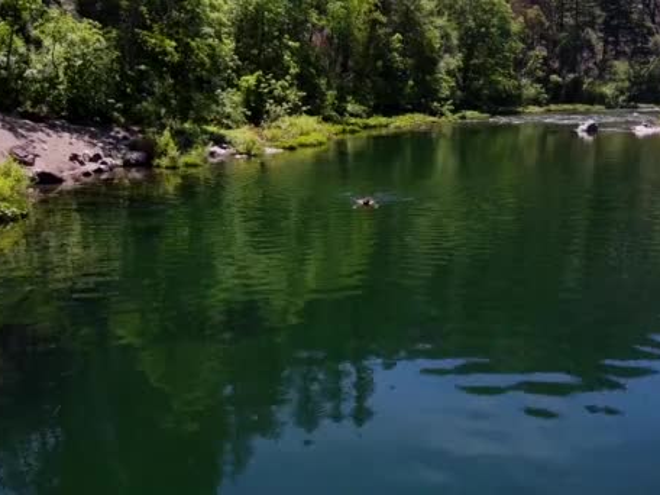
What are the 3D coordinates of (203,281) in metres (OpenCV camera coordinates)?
(-3.27, 0.88, 21.56)

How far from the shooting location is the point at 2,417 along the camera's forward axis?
520 inches

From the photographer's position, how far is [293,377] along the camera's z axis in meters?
14.7

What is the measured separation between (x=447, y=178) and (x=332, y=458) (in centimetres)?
3167

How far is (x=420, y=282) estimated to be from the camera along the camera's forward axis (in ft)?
68.4

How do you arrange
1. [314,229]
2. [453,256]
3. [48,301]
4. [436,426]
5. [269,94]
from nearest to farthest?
[436,426]
[48,301]
[453,256]
[314,229]
[269,94]

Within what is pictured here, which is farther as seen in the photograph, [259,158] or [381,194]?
[259,158]

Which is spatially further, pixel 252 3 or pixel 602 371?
pixel 252 3

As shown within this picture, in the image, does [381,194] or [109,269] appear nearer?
[109,269]

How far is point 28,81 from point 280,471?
3962cm

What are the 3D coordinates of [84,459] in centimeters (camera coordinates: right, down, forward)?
(-347, 300, 1185)

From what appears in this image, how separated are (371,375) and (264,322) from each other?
3895 mm

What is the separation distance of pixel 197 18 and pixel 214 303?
1499 inches

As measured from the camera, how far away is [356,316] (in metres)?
18.3

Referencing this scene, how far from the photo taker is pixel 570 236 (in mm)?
26646

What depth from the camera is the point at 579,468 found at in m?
11.2

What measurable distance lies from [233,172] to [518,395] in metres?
32.3

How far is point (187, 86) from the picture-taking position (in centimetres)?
5462

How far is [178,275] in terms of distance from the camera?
22.2 metres

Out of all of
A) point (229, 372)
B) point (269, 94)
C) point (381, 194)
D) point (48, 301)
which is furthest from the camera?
point (269, 94)

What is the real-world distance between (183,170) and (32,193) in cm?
1106

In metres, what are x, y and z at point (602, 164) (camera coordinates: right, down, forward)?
(16.20, -4.94, 48.96)

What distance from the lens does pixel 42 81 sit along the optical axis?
152ft
